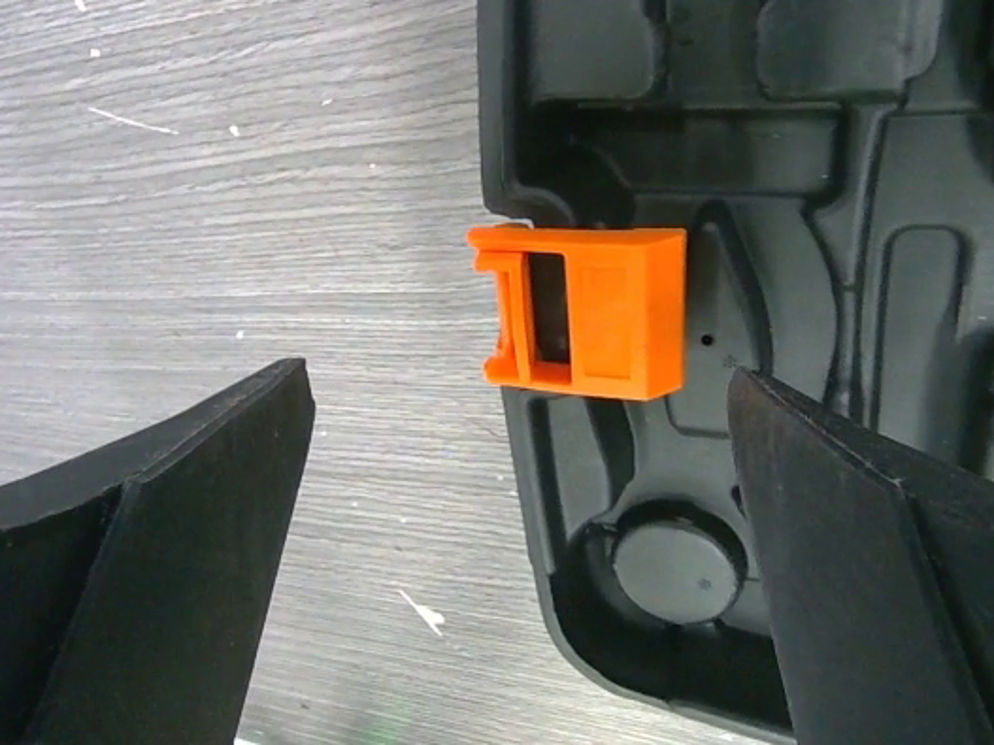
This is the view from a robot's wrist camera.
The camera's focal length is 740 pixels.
width (the orange latch at column 585, row 312) (millimetres) ... 41
